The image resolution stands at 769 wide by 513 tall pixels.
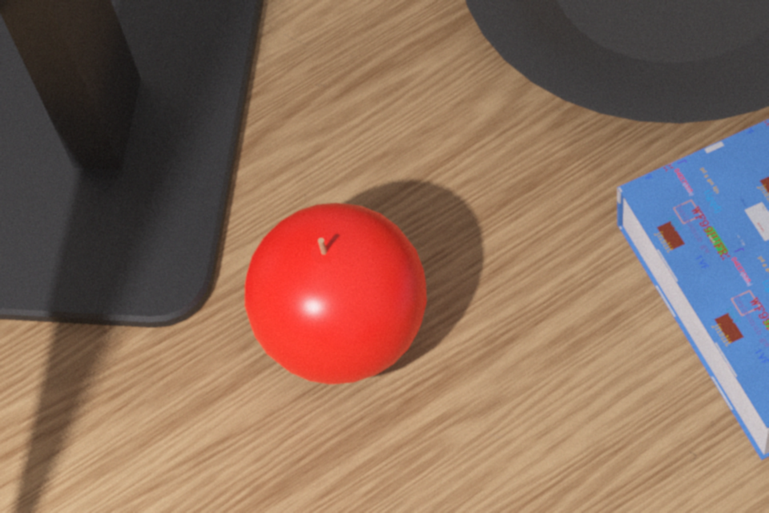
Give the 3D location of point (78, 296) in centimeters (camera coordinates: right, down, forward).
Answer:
(-14.7, 1.9, 90.0)

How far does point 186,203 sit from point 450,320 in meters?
0.145

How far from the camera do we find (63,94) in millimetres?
878

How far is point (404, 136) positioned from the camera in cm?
93.7

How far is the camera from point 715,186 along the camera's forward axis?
863 millimetres

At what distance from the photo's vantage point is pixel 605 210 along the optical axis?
2.965 feet

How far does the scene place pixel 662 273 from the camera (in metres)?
0.867

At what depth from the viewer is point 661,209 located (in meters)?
0.860

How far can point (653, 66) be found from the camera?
0.935 m

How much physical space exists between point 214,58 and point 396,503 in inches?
10.25

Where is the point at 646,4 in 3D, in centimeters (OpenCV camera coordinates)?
(13.4, -12.8, 95.6)

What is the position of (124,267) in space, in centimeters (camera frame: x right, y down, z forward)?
(-12.5, 0.5, 90.5)

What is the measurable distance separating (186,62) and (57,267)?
0.130 metres

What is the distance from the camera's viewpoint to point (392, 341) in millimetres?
829

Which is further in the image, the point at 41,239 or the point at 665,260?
the point at 41,239

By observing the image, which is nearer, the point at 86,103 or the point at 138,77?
the point at 86,103

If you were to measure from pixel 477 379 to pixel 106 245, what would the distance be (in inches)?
7.66

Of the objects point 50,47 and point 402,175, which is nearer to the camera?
point 50,47

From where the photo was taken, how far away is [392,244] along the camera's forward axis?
2.728ft

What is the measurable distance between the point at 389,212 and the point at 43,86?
0.176m

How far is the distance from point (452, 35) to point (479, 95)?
0.040 m
